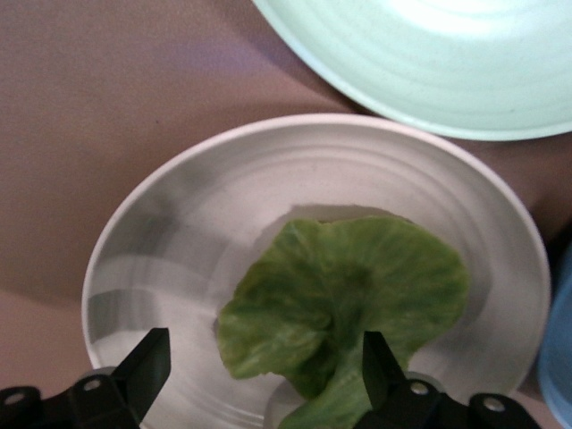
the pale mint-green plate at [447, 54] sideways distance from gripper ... Right: 67 millimeters
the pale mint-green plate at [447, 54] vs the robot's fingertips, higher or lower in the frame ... Higher
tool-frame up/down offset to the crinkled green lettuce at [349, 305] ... Up: 24 millimeters
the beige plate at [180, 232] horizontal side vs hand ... Left
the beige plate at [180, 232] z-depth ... 148 millimeters
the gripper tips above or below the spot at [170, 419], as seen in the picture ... Above
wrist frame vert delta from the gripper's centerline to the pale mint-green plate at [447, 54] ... Up: 124 millimeters
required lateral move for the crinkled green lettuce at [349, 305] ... Right
